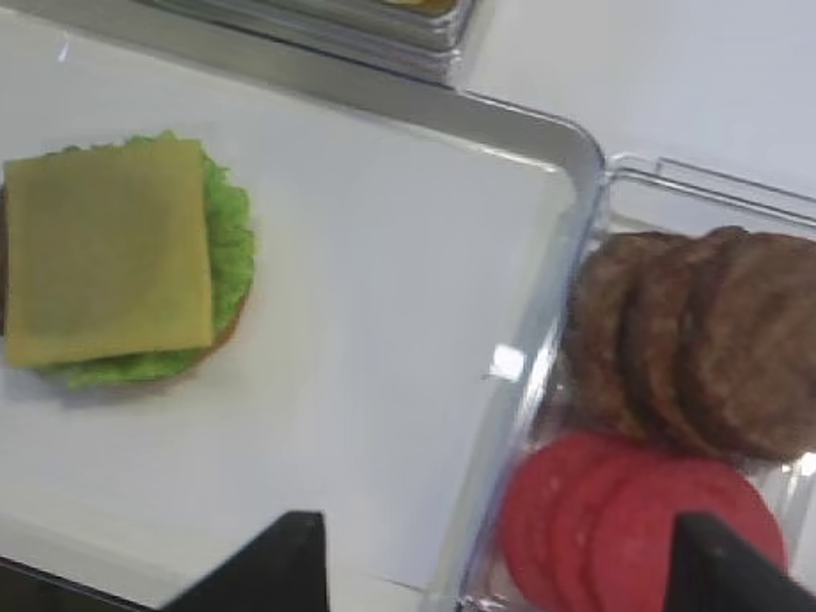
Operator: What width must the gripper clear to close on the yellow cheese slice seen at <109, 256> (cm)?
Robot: 8.1
